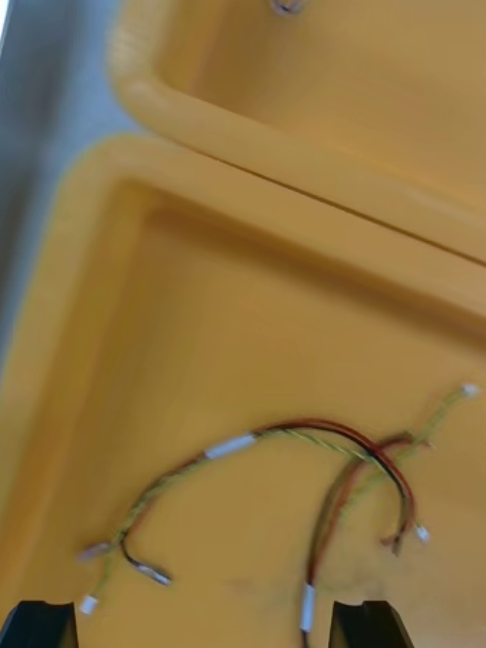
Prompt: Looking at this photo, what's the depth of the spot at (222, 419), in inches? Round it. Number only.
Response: 10

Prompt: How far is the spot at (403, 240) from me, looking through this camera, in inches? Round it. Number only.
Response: 7

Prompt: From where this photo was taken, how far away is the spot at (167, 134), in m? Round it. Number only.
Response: 0.18

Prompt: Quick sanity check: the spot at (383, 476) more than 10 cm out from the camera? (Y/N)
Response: Y

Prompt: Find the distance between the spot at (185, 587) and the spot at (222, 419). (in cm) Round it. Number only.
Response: 9

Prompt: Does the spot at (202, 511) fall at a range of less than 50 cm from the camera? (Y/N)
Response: Y

